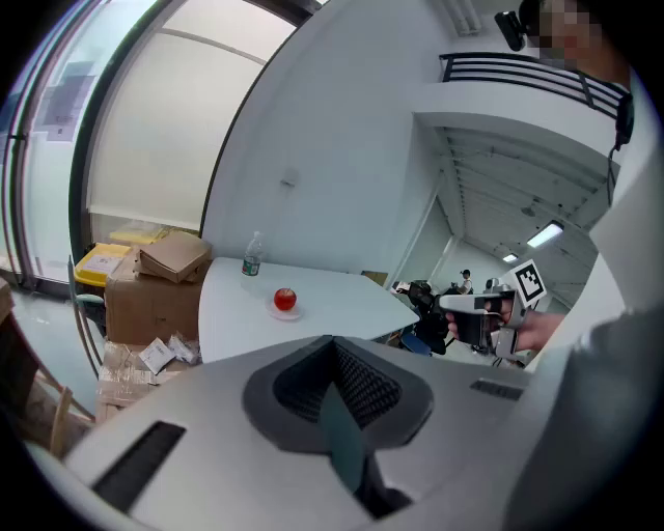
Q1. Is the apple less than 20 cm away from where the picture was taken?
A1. no

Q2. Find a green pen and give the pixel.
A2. The camera can't see the green pen from here.

